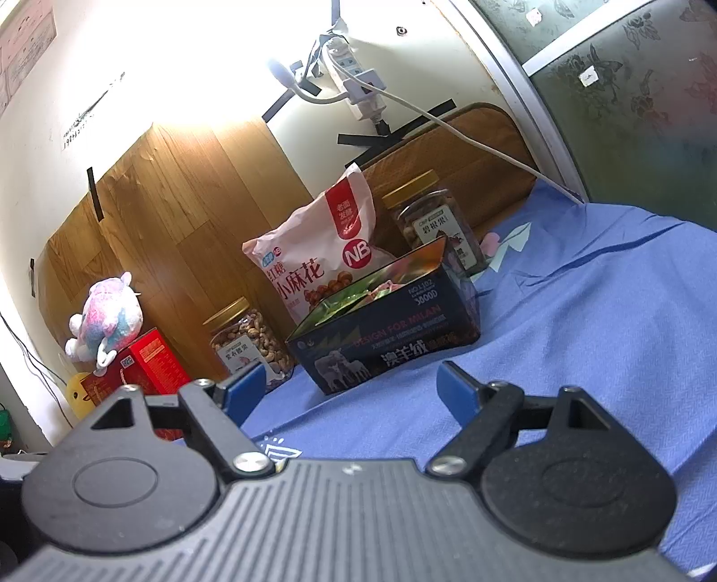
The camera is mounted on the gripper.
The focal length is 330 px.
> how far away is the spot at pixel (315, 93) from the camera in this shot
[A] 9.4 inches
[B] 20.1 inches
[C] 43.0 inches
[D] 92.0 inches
B
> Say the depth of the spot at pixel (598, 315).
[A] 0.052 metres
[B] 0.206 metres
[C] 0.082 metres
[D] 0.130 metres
B
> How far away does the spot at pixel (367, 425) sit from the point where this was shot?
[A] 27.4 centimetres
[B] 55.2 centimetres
A
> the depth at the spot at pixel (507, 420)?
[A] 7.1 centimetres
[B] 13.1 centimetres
A
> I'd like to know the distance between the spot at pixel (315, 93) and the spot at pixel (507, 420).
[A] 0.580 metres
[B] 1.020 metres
A
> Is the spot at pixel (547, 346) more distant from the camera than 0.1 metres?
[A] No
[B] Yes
B
